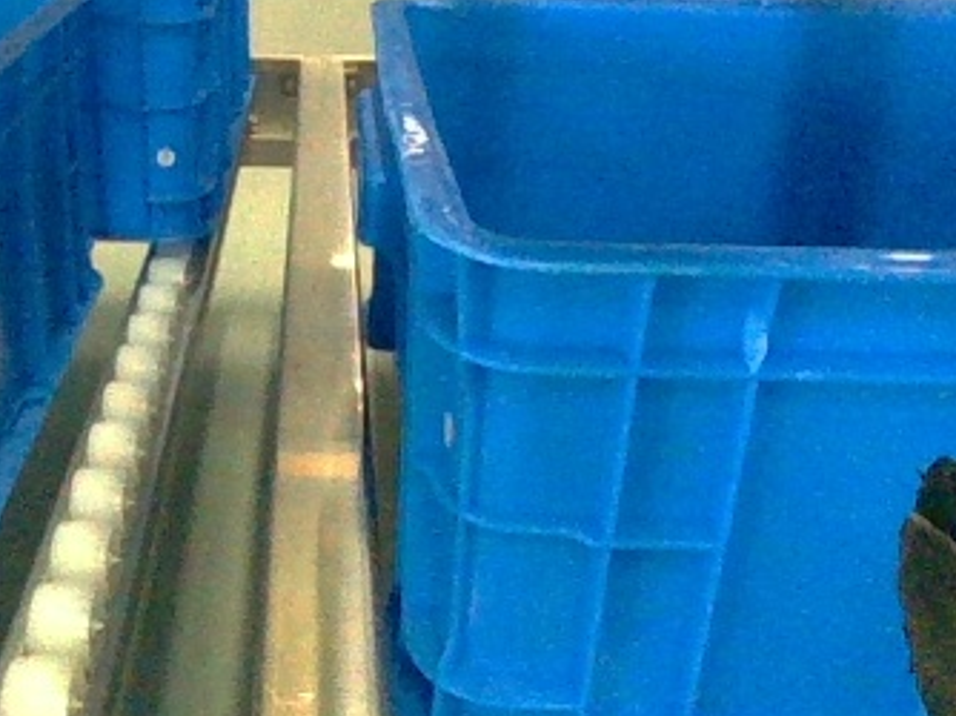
Q1. How far ahead along the tool axis is the blue box near (662, 382) from the TCP?
A1. 5.6 inches.

Q2. Sideways, where's the blue box near (662, 382) compared to the fingertips?
A2. For the blue box near (662, 382): 2.7 inches to the right.

